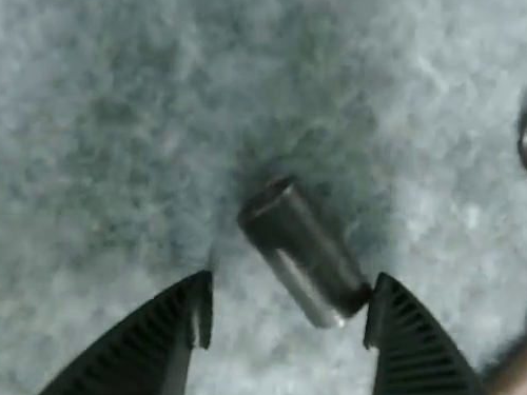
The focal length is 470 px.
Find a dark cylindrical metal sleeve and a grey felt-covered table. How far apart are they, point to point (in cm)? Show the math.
Dark cylindrical metal sleeve: pixel (304, 251), depth ~ 11.4 cm
Grey felt-covered table: pixel (60, 103), depth ~ 11.8 cm
Difference across the image ~ 7.0 cm
Depth difference = 11.8 - 11.4 = 0.4 cm
Distance = sqrt(difference across the image**2 + depth difference**2) = sqrt(7.0**2 + 0.4**2) = 7.0 cm
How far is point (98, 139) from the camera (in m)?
0.119
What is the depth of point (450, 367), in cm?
8.8
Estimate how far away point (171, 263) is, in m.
0.124
